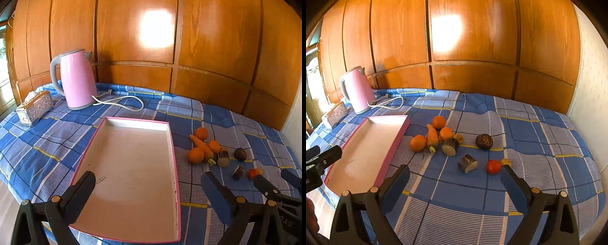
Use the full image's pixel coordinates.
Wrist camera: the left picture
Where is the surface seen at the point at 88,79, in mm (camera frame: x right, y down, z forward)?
(-243, -175, 435)

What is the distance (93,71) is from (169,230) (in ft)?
2.31

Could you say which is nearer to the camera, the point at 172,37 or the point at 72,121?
the point at 72,121

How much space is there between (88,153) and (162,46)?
19.15 inches

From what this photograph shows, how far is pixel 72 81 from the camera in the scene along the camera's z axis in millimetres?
397

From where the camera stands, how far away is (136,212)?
0.569 ft

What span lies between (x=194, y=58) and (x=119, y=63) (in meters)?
0.34

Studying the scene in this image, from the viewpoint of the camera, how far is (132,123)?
0.36 meters

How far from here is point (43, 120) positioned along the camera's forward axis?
1.280ft

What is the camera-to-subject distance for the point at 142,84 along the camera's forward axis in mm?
581

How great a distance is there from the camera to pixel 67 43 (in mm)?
500

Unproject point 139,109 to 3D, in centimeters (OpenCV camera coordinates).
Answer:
(-4.3, -4.9, 46.6)

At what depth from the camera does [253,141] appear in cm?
37.0

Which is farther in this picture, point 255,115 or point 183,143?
point 255,115

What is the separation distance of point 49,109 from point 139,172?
0.53 metres

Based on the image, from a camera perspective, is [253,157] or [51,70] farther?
[51,70]

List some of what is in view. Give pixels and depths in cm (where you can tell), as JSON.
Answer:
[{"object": "shallow pink-rimmed tray", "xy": [170, 139], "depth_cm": 30.0}, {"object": "pink kettle", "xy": [76, 79], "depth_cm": 40.1}, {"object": "white cord", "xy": [127, 108]}, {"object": "orange", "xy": [195, 155], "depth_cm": 26.8}, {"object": "silver tissue box", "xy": [34, 107]}]

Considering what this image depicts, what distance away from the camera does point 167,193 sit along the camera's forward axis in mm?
209
